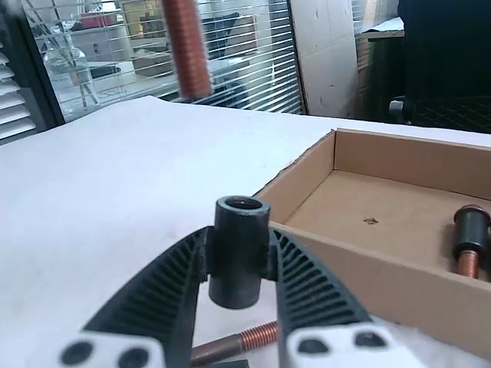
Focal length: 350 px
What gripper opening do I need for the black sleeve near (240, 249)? roughly 0.024 m
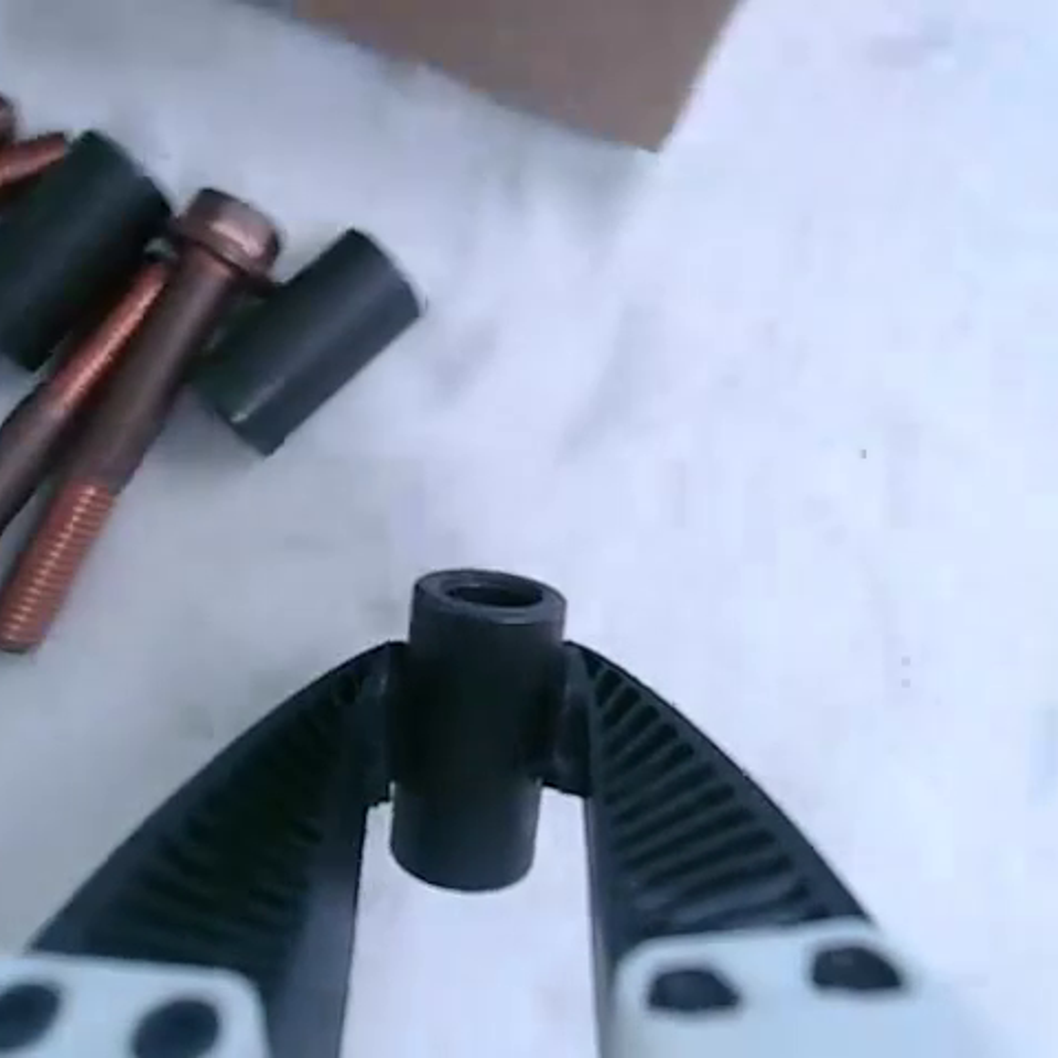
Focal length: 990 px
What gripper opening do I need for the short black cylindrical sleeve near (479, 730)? roughly 0.020 m
